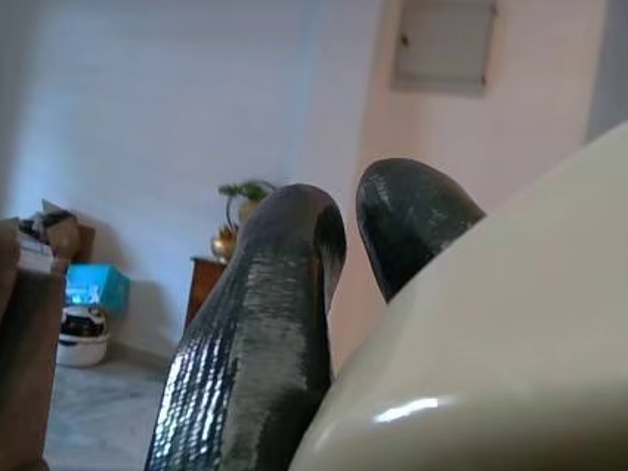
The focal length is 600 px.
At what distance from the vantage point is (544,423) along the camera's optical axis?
5.6 cm

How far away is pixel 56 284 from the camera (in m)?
1.132

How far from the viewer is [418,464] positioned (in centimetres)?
6.3

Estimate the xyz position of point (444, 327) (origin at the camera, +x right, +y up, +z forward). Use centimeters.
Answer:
(1.5, -1.0, 6.9)

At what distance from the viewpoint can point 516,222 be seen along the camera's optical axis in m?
0.073

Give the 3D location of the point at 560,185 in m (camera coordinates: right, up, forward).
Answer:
(0.030, 0.006, 0.073)

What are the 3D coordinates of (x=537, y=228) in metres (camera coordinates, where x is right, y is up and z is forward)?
(0.026, 0.001, 0.070)

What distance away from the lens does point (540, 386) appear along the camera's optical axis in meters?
0.056

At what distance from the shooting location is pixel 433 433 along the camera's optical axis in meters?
0.062

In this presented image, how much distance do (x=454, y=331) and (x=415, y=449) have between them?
0.044ft

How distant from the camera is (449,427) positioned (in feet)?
0.201

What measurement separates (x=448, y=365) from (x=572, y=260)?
17mm

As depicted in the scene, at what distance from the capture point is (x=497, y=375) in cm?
6.0

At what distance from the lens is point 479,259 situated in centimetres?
7.3
